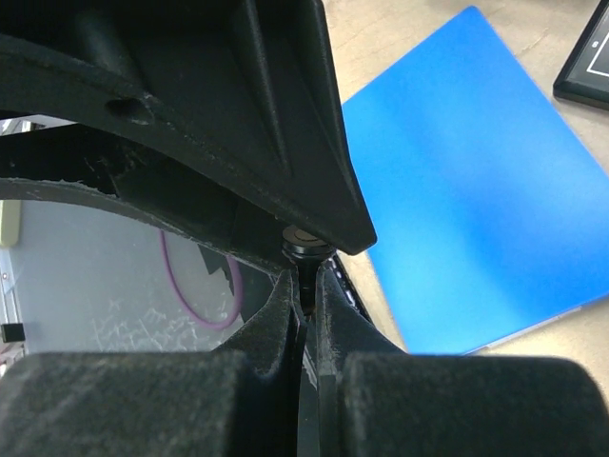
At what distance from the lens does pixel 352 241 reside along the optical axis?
0.419ft

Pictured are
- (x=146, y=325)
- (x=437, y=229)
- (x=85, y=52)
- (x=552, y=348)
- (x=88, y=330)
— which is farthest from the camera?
(x=88, y=330)

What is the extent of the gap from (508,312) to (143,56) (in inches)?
9.81

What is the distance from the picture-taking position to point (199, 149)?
10.1cm

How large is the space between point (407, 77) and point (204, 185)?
9.33 inches

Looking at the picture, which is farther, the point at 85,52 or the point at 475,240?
the point at 475,240

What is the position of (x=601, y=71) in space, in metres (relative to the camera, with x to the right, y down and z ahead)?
(0.179, -0.095, 0.244)

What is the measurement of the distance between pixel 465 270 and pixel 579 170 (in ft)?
0.302

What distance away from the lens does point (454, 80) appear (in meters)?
0.305

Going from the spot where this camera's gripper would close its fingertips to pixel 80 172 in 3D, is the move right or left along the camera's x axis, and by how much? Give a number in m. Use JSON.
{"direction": "left", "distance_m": 0.071}

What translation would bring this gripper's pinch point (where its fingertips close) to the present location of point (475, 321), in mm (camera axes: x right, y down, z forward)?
(111, 44, 119)

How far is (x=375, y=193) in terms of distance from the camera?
32.8cm

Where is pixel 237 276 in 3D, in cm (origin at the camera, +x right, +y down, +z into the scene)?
(-6.4, 4.6, 39.9)

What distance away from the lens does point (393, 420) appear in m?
0.030

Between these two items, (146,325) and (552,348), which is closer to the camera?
(552,348)

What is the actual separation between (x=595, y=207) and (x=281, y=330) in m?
0.236

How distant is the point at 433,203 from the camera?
0.299 meters

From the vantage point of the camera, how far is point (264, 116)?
0.115m

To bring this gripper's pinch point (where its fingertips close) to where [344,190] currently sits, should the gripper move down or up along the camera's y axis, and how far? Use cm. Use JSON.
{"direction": "up", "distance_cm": 2.9}

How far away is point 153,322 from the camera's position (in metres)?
0.463

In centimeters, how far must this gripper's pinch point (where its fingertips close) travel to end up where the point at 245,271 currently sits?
25.3

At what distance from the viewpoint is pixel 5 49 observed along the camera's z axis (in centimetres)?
7.1

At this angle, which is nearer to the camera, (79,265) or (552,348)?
(552,348)

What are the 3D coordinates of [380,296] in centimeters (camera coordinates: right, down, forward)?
(6.0, 5.4, 32.5)

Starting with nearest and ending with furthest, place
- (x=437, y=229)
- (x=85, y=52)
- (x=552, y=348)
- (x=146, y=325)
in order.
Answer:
(x=85, y=52) → (x=552, y=348) → (x=437, y=229) → (x=146, y=325)

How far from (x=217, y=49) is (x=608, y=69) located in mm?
247

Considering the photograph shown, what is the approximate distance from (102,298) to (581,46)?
54.5 cm
